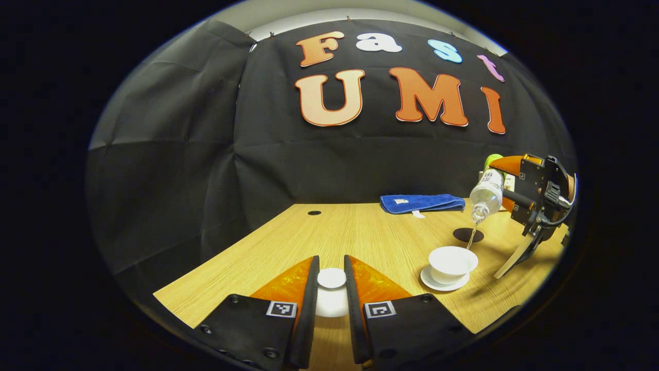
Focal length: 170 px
Operator: The white teacup lid @ (331, 279) or the folded blue towel @ (422, 203): which one is nearer the camera?
Robot: the white teacup lid
Operator: I need to know: is the dark round coaster @ (466, 234) over 10 centimetres from the camera?
Robot: yep
Operator: Checking: how far is the table @ (360, 232) from my camera right now? Roughly is fine. Don't use digits.
Robot: forty-six centimetres
Operator: Which one is more in the foreground, the spot at (198, 239) or the spot at (434, 161)?
Robot: the spot at (198, 239)
Operator: What depth does the camera see the spot at (254, 140) at? Roughly is fine. Don't use digits.
Robot: sixty-five centimetres
